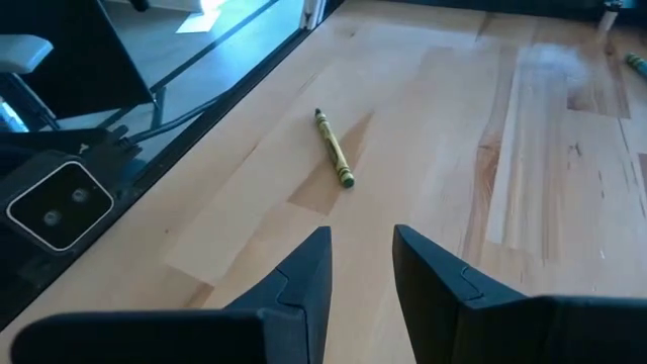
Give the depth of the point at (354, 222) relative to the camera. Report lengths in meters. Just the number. 0.208
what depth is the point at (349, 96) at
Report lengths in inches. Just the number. 11.8
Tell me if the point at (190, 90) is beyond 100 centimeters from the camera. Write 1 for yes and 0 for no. 1
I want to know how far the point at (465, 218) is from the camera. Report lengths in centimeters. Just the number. 20.4
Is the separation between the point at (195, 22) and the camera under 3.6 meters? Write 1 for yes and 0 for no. 1
